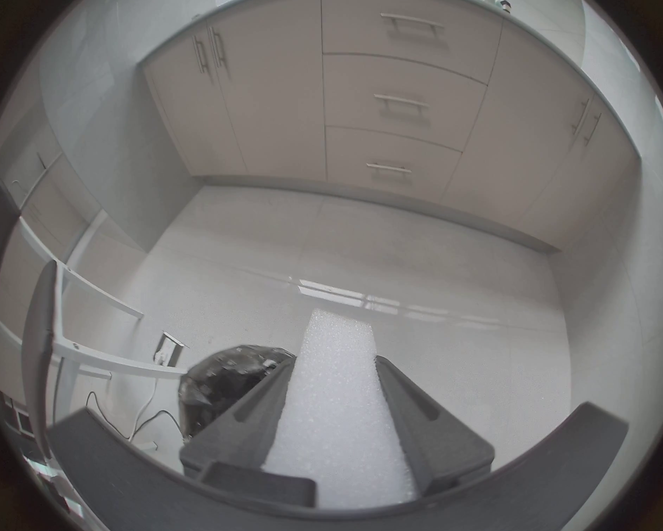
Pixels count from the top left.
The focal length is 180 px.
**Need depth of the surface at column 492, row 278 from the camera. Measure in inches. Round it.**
23 in

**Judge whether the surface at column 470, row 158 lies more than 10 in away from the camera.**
yes

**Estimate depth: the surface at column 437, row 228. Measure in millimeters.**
714 mm

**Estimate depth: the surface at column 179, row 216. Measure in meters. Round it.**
0.79 m

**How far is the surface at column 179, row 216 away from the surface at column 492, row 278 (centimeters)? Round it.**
152 cm

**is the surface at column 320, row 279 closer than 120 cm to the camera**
yes

